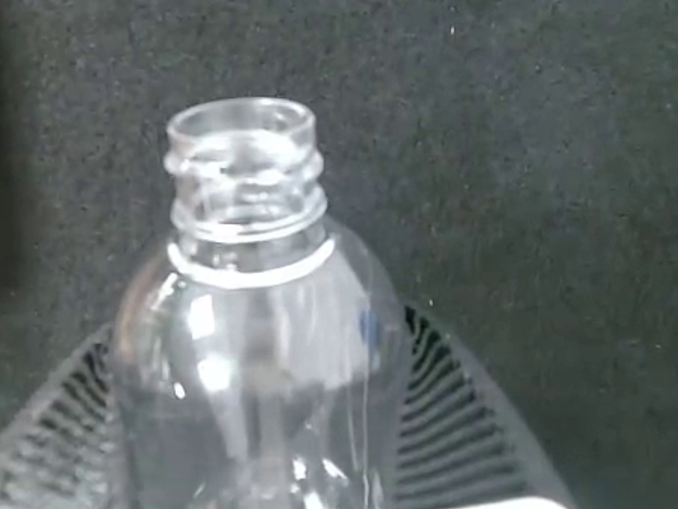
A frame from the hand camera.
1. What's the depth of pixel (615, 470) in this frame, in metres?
0.166 m
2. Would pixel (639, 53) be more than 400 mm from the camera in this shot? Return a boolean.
False
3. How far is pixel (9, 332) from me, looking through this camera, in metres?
0.175 m
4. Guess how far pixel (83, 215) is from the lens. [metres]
0.182 m
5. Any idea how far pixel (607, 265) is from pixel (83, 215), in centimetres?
13.7 cm
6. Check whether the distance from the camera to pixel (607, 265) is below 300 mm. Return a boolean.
True
